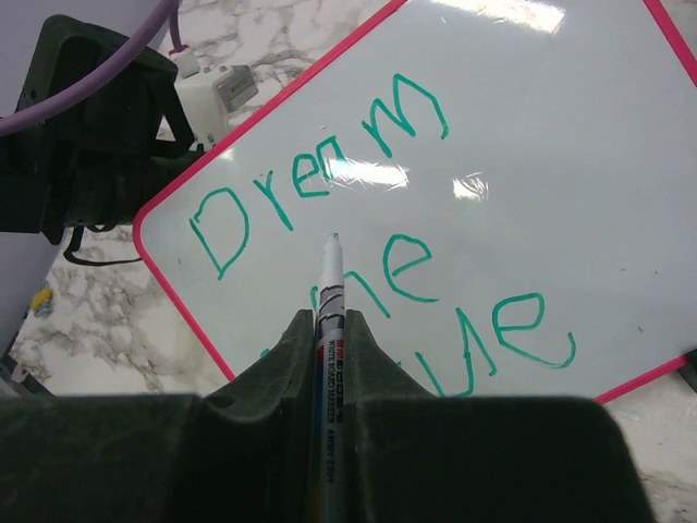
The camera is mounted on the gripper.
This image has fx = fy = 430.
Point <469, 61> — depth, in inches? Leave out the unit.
9.8
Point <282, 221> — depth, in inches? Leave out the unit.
11.1
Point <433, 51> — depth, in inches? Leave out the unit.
9.9
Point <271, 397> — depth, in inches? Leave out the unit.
3.1
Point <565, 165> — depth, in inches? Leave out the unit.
9.9
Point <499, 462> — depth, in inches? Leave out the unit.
1.4
